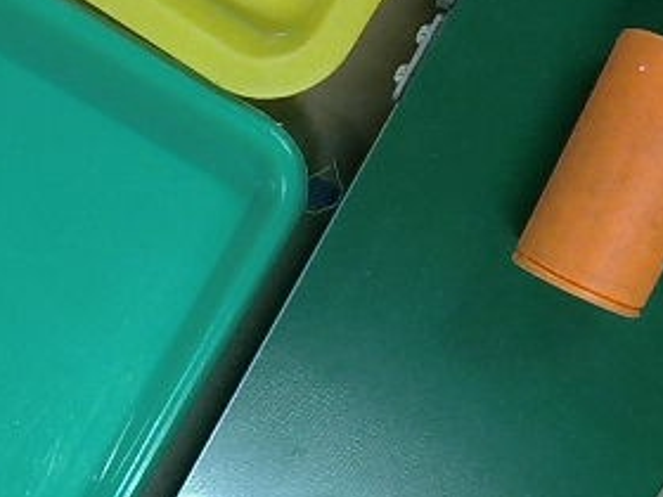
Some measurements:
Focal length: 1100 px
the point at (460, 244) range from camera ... 14.9 in.
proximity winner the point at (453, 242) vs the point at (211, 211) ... The point at (453, 242).
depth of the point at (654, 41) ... 13.6 in.
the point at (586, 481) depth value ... 15.0 in.
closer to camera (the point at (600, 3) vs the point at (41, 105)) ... The point at (600, 3).
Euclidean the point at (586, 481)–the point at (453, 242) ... 3.8 in.
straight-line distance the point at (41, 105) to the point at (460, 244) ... 7.2 in.
